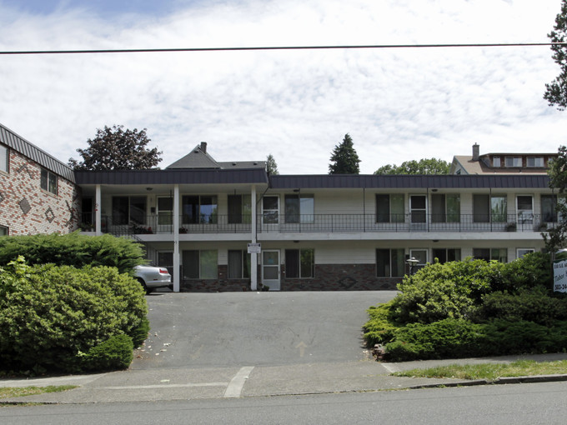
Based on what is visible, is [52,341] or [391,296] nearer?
[52,341]

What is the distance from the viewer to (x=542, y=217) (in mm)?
29679

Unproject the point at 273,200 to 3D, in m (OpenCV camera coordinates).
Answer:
(-0.41, -0.51, 29.31)

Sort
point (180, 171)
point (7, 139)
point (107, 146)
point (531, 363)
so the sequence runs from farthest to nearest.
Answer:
1. point (107, 146)
2. point (180, 171)
3. point (7, 139)
4. point (531, 363)

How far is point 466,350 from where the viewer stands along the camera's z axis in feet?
39.2

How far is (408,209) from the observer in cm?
2949

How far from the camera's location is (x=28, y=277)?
12560 millimetres

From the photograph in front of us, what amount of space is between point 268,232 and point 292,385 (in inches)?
730

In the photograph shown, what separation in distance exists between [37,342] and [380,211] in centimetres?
2016

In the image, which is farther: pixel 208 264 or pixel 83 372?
pixel 208 264

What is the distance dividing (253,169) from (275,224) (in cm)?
330

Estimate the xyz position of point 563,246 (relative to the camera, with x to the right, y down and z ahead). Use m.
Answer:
(6.92, 0.84, 17.19)

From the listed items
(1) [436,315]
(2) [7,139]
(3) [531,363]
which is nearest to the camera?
(3) [531,363]

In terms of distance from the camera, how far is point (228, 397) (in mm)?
8945

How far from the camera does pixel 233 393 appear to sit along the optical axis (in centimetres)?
916

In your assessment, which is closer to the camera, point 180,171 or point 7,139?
point 7,139

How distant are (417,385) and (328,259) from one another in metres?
19.7

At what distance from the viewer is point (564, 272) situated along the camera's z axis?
13871 millimetres

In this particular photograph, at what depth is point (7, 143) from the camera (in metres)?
19.3

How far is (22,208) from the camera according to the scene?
2051 cm

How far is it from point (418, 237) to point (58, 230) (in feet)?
44.9

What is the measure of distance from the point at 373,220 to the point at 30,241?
58.3 feet

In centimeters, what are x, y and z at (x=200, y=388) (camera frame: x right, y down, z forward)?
(-115, 245, 964)
